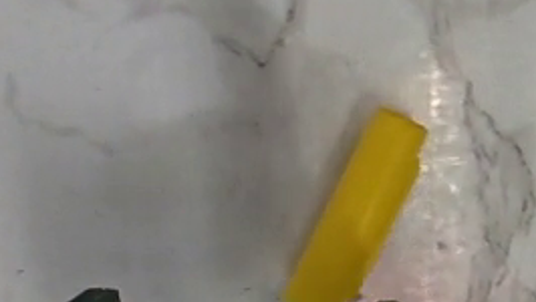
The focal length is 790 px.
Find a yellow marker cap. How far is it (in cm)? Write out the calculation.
Pixel: (379, 174)
Endpoints: (327, 201), (387, 231)
Apparent size = √((387 − 327)² + (231 − 201)²) = 67 px
True size ≈ 1.3 cm
Distance from the camera = focal length × true size ÷ apparent size = 790 × 1.3 ÷ 67 = 15.3 cm
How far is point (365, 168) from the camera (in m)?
0.149
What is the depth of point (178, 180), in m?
0.155
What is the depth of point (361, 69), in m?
0.150
